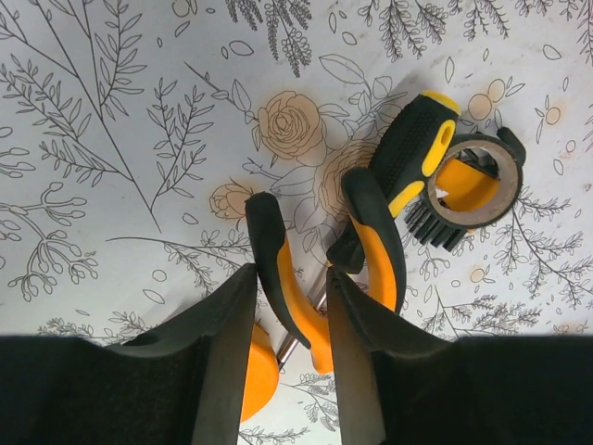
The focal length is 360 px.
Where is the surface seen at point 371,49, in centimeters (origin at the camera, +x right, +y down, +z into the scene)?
(2.9, -7.0, 14.2)

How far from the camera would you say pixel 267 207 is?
129 mm

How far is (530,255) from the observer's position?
0.674 feet

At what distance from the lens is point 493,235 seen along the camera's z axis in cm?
19.3

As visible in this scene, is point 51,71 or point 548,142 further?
point 548,142

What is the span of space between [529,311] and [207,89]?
0.745 feet

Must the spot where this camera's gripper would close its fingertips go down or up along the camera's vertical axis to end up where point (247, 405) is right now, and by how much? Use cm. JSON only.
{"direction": "down", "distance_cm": 6.8}

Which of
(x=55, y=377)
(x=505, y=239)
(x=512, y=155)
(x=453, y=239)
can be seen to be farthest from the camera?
(x=505, y=239)

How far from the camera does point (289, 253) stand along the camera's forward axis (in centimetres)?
13.9

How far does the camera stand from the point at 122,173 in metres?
0.139

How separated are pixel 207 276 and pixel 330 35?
0.372 ft

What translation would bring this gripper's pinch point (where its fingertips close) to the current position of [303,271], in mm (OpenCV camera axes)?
(6, 3, 26)

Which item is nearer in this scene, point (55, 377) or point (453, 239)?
point (55, 377)

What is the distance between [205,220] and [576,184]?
19.5cm

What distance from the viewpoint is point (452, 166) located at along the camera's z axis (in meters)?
0.166

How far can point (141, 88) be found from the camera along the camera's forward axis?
12.9 centimetres

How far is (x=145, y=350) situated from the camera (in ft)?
0.207

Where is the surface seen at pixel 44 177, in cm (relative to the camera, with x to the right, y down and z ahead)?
(-9.5, -1.9, 13.4)

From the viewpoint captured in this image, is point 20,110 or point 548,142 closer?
point 20,110

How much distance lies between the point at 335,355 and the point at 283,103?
0.314 ft

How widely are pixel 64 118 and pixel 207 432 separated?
0.385 feet

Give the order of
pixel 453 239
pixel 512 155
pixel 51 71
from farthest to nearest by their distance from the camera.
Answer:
pixel 453 239 > pixel 512 155 > pixel 51 71

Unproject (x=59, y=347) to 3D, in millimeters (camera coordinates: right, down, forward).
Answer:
(-22, 11, 33)

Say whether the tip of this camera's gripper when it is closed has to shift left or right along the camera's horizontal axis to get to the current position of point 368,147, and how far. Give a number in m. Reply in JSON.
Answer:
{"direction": "right", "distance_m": 0.034}

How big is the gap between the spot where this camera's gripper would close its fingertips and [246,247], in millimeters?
26

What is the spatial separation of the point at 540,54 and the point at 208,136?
150mm

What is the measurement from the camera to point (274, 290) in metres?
0.141
